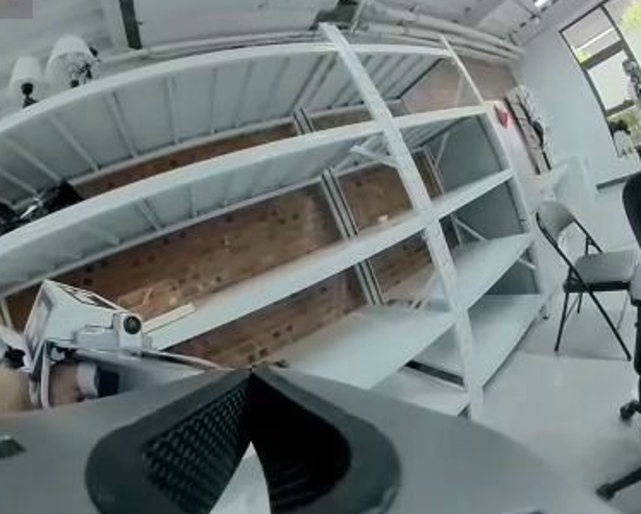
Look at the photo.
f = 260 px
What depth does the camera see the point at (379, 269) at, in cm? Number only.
169.5
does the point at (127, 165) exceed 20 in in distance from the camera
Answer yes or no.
Yes.
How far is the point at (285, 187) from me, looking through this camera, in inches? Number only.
53.5
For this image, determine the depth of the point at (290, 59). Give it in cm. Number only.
90.2
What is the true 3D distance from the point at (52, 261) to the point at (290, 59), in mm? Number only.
1327
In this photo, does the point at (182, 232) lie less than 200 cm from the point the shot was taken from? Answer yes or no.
Yes.
